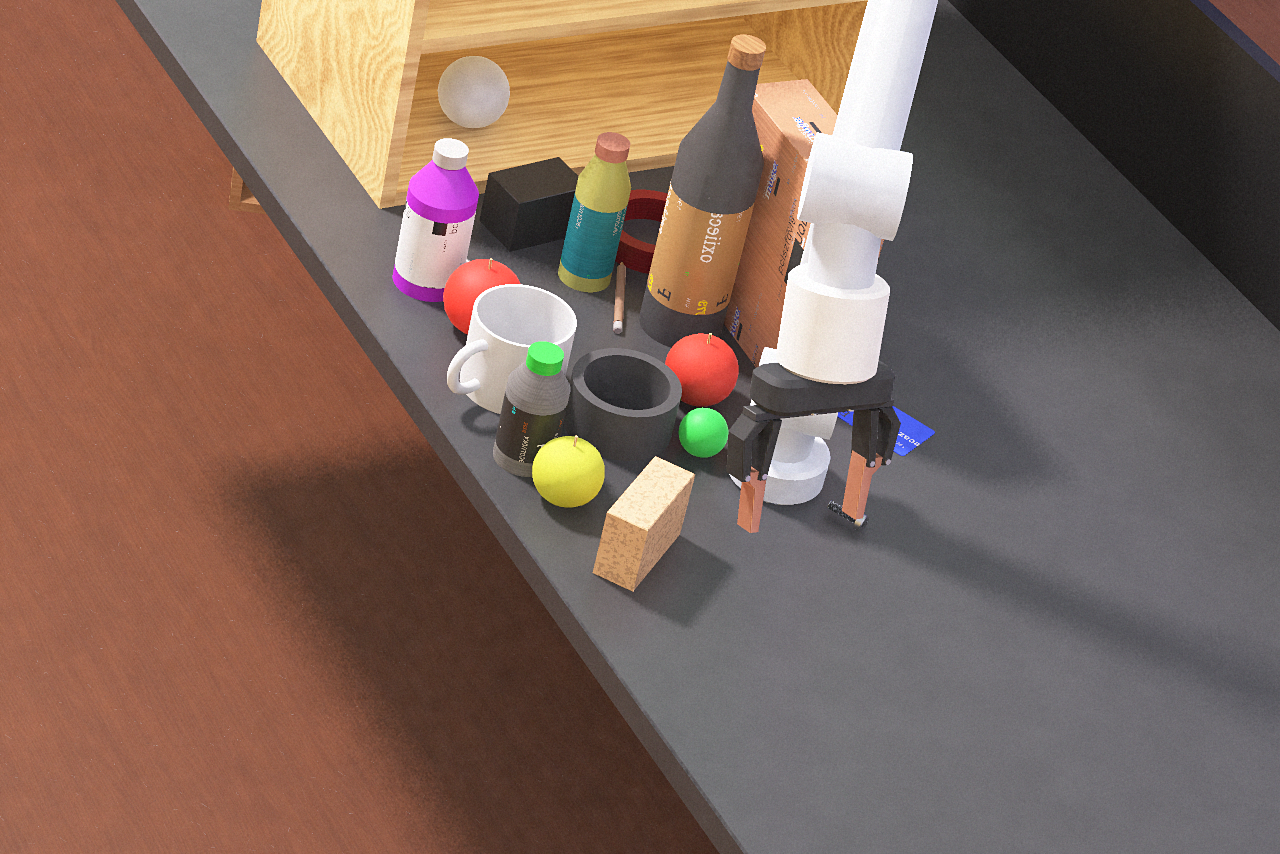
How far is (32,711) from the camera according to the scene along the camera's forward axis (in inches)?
141.40

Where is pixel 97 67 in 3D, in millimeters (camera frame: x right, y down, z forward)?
(-729, -483, 4575)

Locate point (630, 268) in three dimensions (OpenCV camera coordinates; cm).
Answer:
(-0.9, -14.6, 313.6)

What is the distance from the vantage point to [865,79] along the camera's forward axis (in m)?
2.462

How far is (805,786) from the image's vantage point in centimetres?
263.2

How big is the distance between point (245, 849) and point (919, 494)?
92.3 centimetres

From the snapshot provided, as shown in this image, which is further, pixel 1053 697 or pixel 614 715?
pixel 614 715

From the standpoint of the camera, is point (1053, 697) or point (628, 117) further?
point (628, 117)

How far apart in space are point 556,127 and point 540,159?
0.062m

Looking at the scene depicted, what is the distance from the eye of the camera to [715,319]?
304.4cm

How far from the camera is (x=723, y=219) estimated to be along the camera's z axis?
9.734ft

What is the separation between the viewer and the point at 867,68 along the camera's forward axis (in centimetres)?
246.6

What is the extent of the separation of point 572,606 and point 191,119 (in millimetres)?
1934

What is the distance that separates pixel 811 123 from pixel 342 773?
3.310ft

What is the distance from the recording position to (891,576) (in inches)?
112.40

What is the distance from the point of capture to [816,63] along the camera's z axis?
3393mm

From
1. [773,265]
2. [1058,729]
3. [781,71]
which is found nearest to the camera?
[1058,729]

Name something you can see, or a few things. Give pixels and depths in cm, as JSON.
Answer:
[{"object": "ball", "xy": [703, 432], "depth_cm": 290.5}, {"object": "bottle", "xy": [436, 223], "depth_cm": 298.5}]
